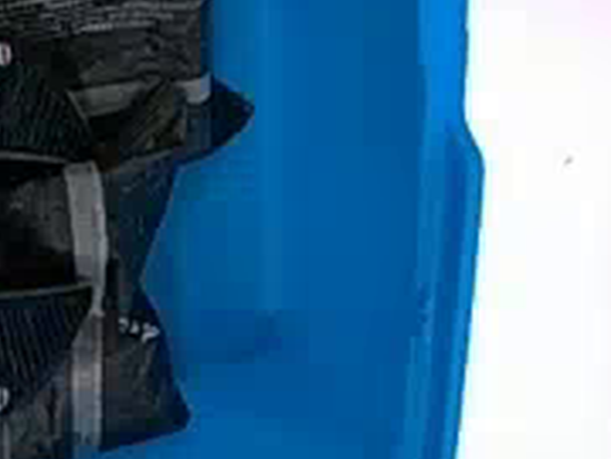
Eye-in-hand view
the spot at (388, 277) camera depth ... 213 mm
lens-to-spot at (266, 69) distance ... 231 mm
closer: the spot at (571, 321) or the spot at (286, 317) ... The spot at (286, 317)
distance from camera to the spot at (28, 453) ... 204 mm
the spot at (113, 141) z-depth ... 183 mm
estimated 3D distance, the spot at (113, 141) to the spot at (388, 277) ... 86 mm
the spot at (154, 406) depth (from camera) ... 220 mm
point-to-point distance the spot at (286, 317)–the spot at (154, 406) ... 59 mm
